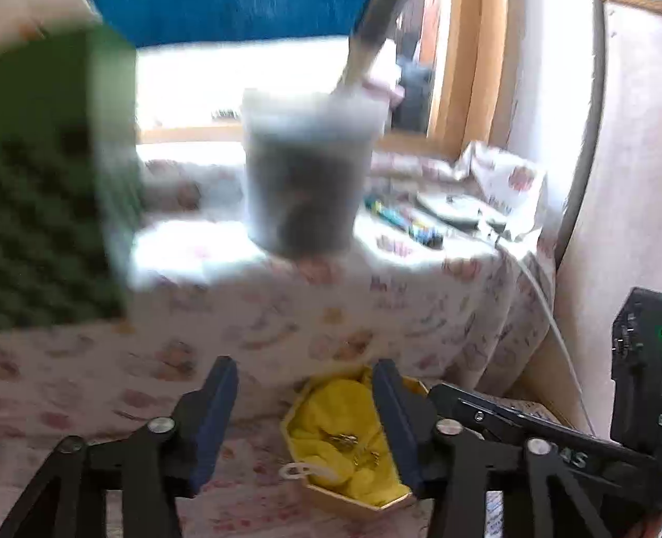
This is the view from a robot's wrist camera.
[INFO] estimated depth of pixel (128, 331): 155 millimetres
[INFO] pixel (272, 305) observed depth: 189 millimetres
[INFO] pixel (409, 77) distance from pixel (329, 57): 257 millimetres
[INFO] depth reading for pixel (128, 206): 153 millimetres
[INFO] est. distance pixel (402, 192) to pixel (128, 206): 250 millimetres
[INFO] pixel (329, 57) z distance from camera: 179 millimetres
[INFO] farther of pixel (536, 402) and pixel (409, 77): Pixel (409, 77)
